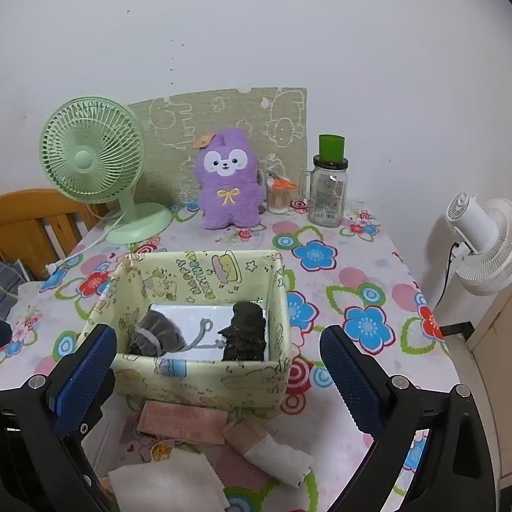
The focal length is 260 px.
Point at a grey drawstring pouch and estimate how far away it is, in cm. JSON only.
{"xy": [157, 337], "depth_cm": 28.5}
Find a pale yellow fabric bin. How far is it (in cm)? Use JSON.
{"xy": [203, 381], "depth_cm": 19.7}
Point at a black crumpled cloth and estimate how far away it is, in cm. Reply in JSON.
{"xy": [247, 337], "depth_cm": 27.0}
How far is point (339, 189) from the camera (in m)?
0.453
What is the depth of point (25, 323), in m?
0.362
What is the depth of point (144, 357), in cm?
19.6
